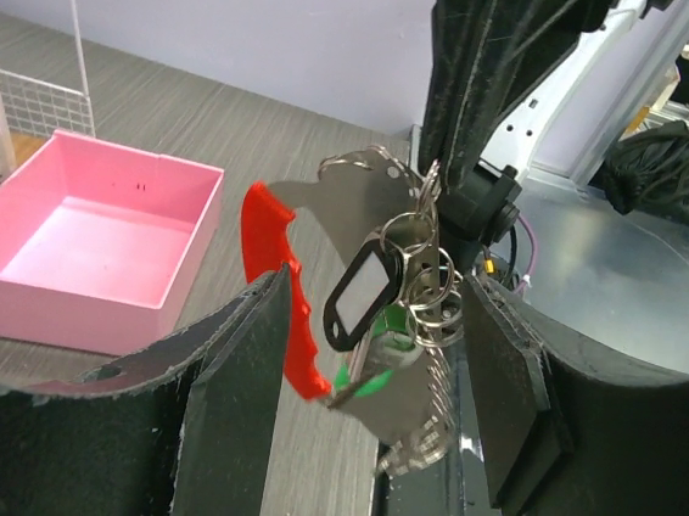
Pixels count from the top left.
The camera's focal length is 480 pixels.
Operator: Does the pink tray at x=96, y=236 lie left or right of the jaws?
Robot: left
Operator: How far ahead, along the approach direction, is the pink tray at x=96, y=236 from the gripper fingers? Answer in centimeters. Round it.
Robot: 19 centimetres
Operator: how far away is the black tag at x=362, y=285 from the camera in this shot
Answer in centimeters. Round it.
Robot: 16 centimetres
